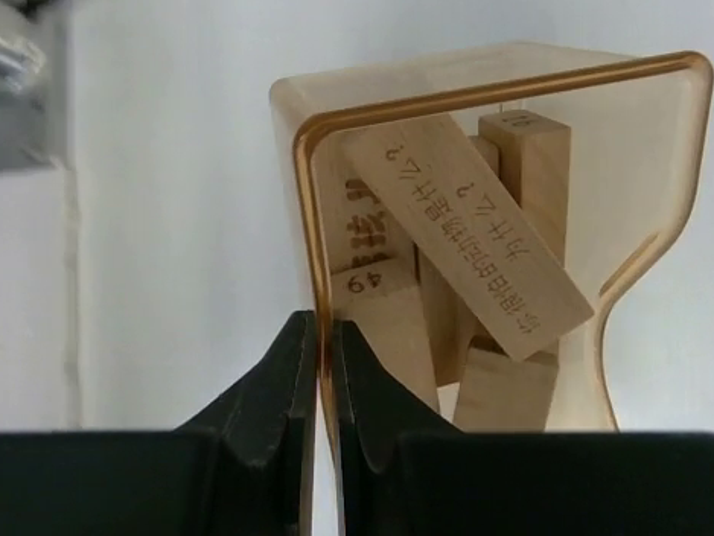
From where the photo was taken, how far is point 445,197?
141 mm

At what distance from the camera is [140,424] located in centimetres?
35.3

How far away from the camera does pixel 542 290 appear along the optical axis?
150 millimetres

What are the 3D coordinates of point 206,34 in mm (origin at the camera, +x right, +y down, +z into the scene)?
(-91, -141, 353)

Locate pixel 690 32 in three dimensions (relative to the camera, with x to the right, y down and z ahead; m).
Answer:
(0.160, -0.113, 0.289)

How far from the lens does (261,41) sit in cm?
34.4

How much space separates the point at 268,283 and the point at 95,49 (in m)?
0.193

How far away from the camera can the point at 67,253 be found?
363 mm

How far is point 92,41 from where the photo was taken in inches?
14.66

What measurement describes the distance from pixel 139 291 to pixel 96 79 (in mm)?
139

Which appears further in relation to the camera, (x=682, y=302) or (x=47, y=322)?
(x=47, y=322)

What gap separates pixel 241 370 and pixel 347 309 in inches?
8.04

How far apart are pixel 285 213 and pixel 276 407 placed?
25.2cm

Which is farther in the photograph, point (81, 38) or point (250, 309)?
point (81, 38)

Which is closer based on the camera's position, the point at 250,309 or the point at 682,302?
the point at 682,302

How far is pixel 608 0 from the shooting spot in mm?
299

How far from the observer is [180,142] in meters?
0.354

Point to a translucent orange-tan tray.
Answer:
[504, 86]
